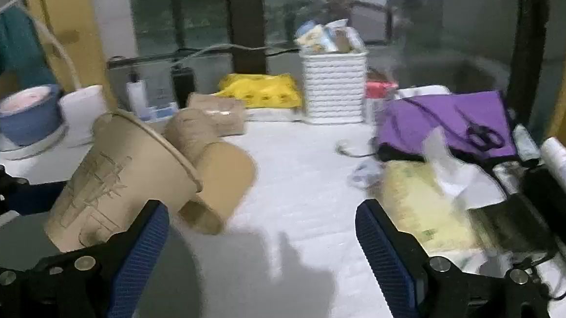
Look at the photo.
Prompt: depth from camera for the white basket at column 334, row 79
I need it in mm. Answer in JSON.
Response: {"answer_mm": 441}

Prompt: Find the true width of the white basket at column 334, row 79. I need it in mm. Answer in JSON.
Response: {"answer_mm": 95}

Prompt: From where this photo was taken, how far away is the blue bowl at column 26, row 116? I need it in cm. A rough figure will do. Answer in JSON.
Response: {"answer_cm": 41}

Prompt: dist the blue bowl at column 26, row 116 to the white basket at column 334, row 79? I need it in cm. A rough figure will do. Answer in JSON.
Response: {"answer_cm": 53}

